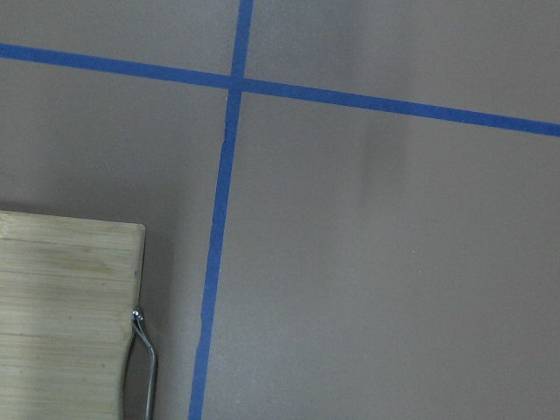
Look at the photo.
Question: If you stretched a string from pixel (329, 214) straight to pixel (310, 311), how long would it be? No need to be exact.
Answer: The distance separating pixel (329, 214) and pixel (310, 311) is roughly 78 mm.

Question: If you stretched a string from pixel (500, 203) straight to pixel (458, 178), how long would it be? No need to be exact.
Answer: The distance separating pixel (500, 203) and pixel (458, 178) is roughly 41 mm.

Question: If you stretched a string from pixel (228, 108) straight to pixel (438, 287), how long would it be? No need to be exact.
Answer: The distance separating pixel (228, 108) and pixel (438, 287) is roughly 223 mm.

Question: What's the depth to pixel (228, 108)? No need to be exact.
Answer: The distance between the lens and pixel (228, 108) is 314 mm.

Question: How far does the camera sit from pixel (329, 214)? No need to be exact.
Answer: From the look of it, pixel (329, 214) is 323 mm from the camera.

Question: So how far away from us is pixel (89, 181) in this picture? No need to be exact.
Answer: The camera is separated from pixel (89, 181) by 306 mm.

